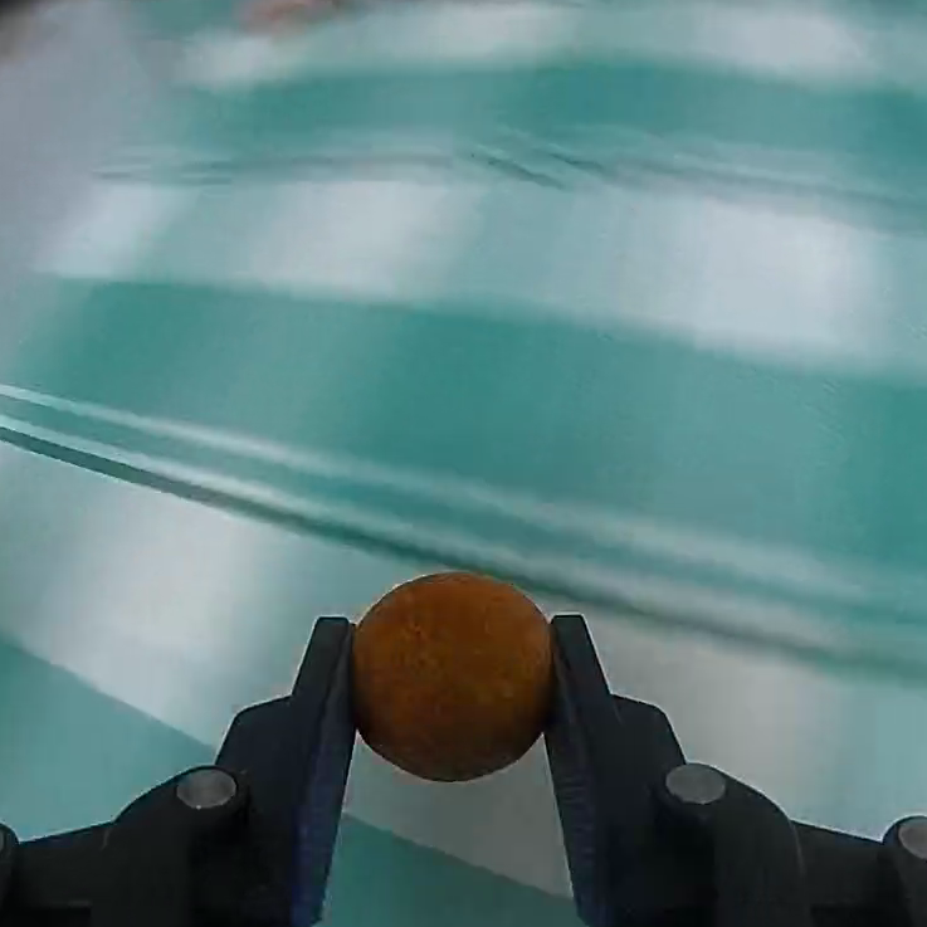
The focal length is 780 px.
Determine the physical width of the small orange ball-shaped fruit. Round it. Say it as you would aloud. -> three centimetres
